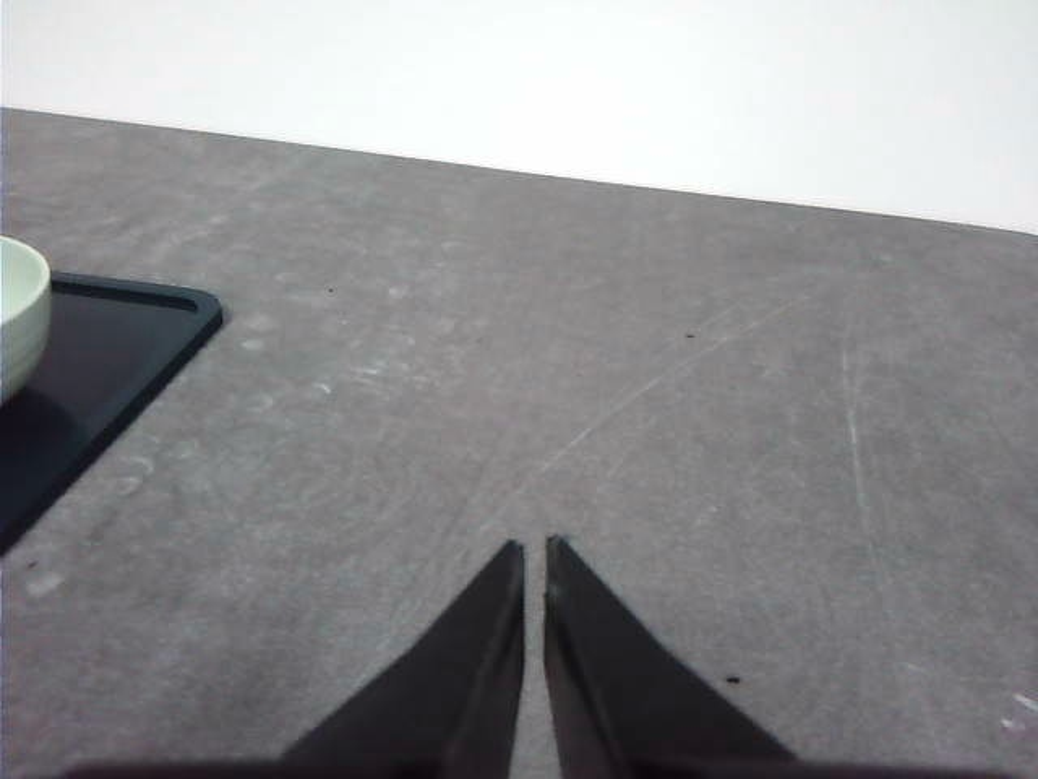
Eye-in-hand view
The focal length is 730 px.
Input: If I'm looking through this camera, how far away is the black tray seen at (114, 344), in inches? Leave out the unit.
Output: 14.9
